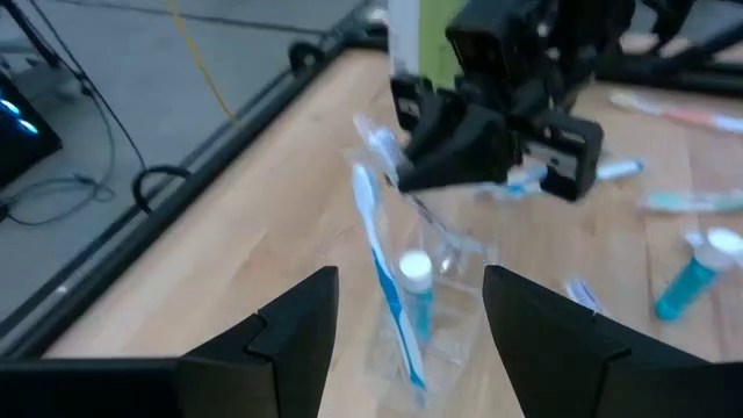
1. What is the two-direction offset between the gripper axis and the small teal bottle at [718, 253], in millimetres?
230 millimetres right; 61 millimetres down
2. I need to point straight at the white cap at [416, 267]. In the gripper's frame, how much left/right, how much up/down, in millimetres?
18 millimetres right; 70 millimetres down
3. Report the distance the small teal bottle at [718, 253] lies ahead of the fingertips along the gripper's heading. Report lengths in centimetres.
14.0 centimetres
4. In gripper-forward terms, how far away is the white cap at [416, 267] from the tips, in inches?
5.4 inches
